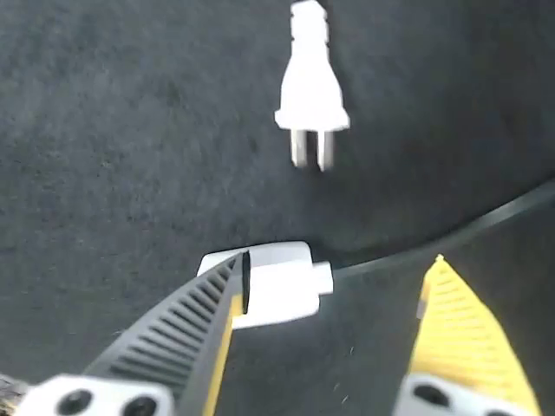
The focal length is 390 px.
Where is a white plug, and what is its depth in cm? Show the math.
Location: (311, 91)
Edges: (290, 19), (323, 171)
Span in the image = √((323 − 290)² + (171 − 19)²) = 156 px
Real span ≈ 5.6 cm
Distance = focal length × real span / span in the image = 390 × 5.6 / 156 = 14.0 cm
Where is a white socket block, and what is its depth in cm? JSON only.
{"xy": [272, 282], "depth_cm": 16.4}
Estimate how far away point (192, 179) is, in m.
0.16
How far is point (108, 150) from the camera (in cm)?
15.3
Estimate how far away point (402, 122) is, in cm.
14.6
